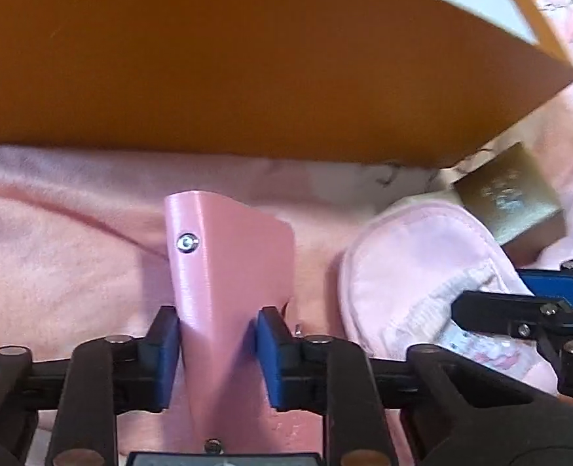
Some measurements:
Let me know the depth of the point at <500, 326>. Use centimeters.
19.1 cm
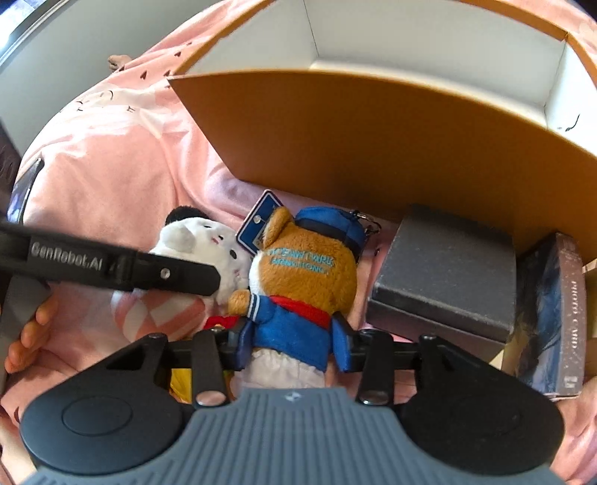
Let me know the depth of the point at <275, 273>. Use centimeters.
12.8 cm
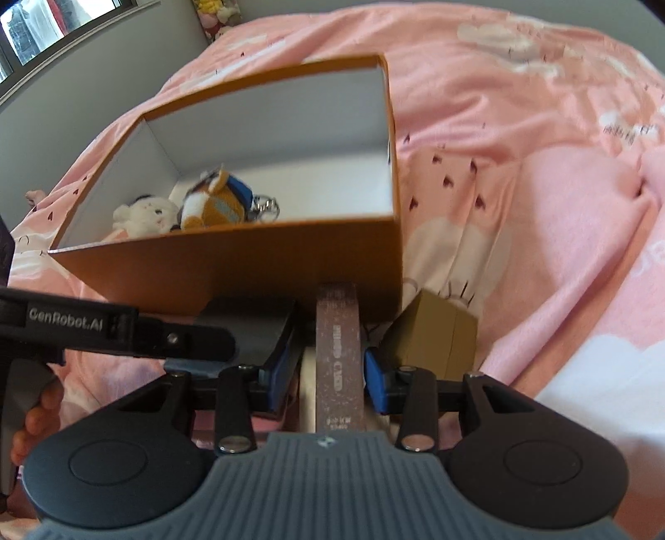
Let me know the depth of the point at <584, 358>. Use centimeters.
10.4 cm
